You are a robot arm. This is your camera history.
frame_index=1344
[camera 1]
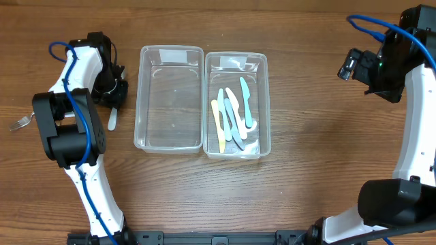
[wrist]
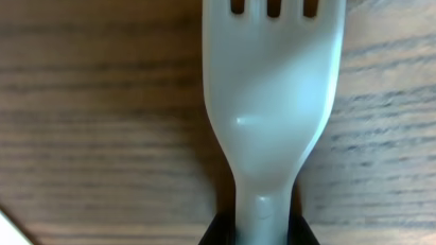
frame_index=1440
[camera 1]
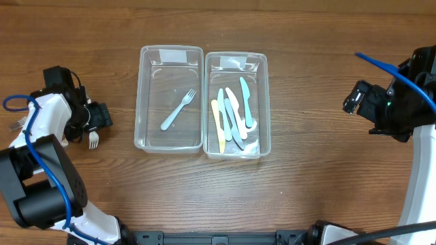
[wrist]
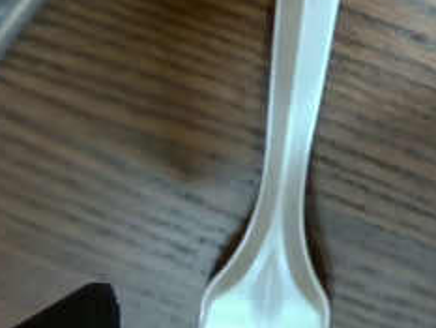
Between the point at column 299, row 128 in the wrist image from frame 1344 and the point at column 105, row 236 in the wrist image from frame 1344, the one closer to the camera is the point at column 299, row 128 in the wrist image from frame 1344.
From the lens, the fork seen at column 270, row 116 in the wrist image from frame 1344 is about 6.9 centimetres away.
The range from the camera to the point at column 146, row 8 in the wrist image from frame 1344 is 6.5 centimetres.
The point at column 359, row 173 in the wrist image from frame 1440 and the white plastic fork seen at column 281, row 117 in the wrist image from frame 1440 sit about 1.9 centimetres from each other.
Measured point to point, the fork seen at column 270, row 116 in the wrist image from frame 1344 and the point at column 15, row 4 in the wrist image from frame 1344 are 5.3 centimetres apart.
